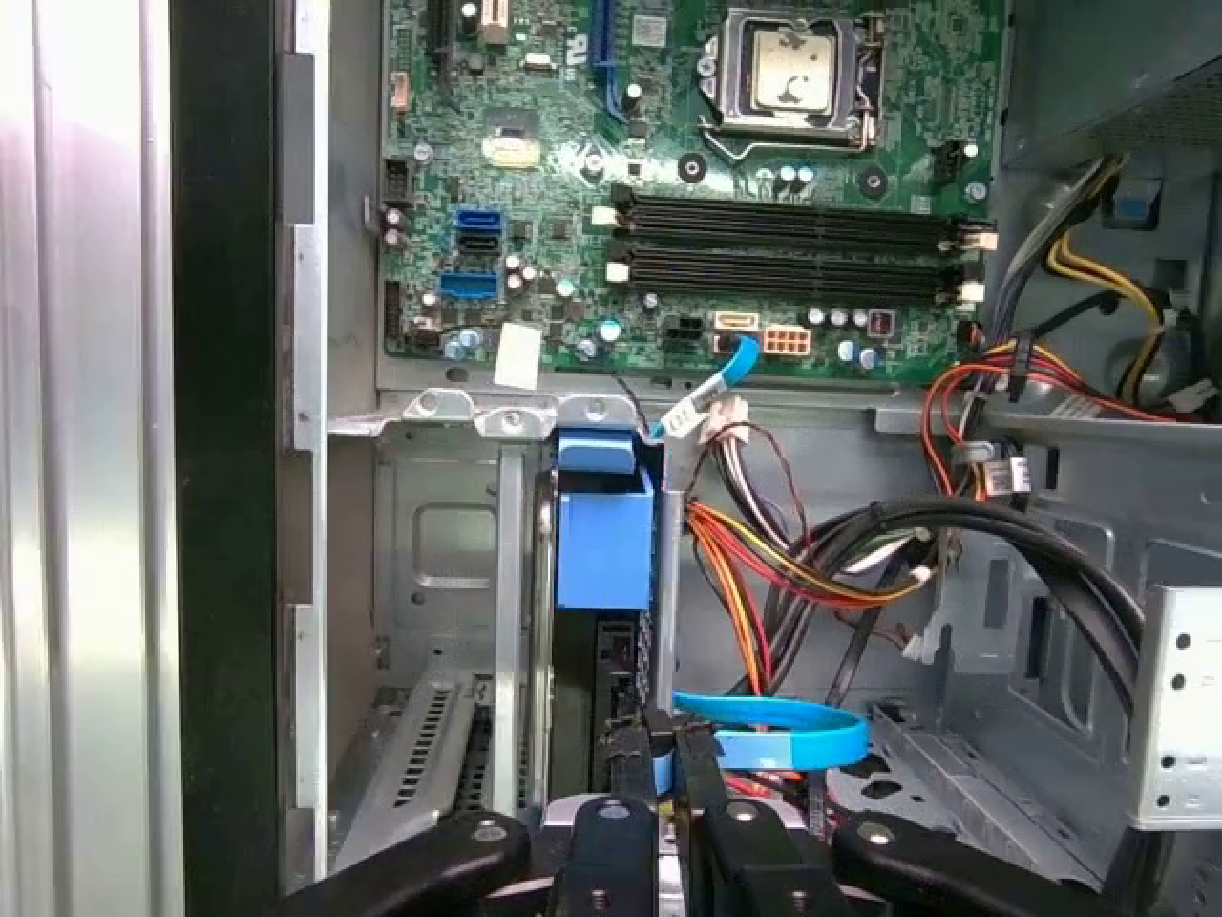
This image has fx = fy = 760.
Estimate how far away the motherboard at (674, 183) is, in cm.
30.6
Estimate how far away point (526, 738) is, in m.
0.182
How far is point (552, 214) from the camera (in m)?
0.298
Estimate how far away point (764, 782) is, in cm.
17.5
